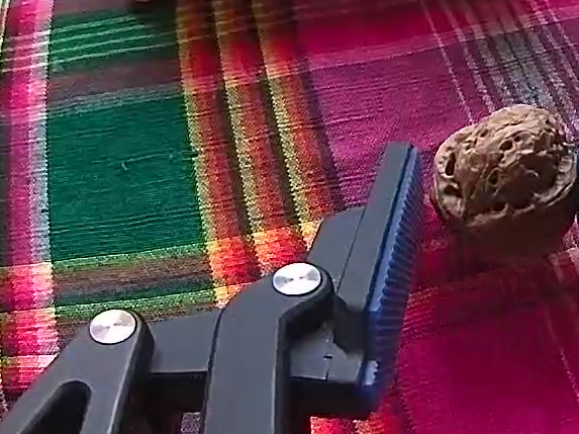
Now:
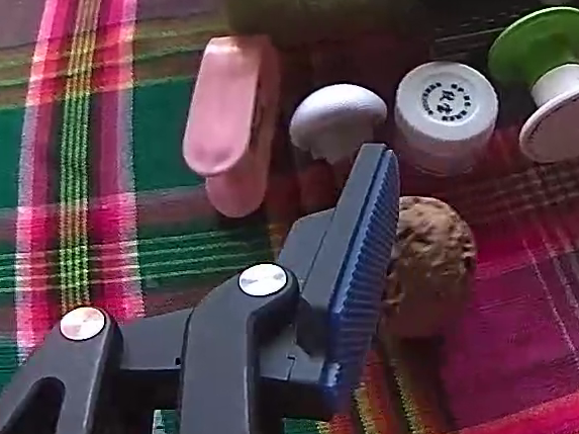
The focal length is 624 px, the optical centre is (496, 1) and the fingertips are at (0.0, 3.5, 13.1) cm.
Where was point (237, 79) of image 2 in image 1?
out of view
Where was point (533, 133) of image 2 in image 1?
out of view
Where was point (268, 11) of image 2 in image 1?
out of view
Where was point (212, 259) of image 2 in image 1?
[118, 41]
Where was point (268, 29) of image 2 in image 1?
out of view
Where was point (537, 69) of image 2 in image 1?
out of view
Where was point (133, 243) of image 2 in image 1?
[46, 32]
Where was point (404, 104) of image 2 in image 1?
out of view
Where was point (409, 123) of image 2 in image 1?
out of view
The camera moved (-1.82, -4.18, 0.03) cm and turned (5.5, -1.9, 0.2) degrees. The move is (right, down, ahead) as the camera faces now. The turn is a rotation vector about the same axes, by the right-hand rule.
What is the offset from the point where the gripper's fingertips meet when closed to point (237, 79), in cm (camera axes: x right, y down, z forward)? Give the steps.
Match in image 1: out of view, so can't triangulate
Estimated depth ~ 15.0 cm
Right of the camera ~ -6.6 cm
Down from the camera ~ 2.0 cm
Offset = (right, down, depth) - fingertips = (-6.6, 2.0, 15.0) - (0.0, 3.5, 13.1) = (-6.6, -1.5, 1.9) cm
Would closing now pinch that exact spot? no
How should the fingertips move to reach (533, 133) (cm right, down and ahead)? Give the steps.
Match in image 1: out of view, so can't triangulate
Estimated depth ~ 15.6 cm
Right of the camera = (x - centre x) * depth / focal length = (533 - 496) * 15.6 / 624 = 0.9 cm
Down from the camera = (y - centre y) * depth / focal length = (133 - 1) * 15.6 / 624 = 3.3 cm
Offset = (right, down, depth) - fingertips = (0.9, 3.3, 15.6) - (0.0, 3.5, 13.1) = (0.9, -0.2, 2.5) cm
Would closing now pinch that exact spot? no
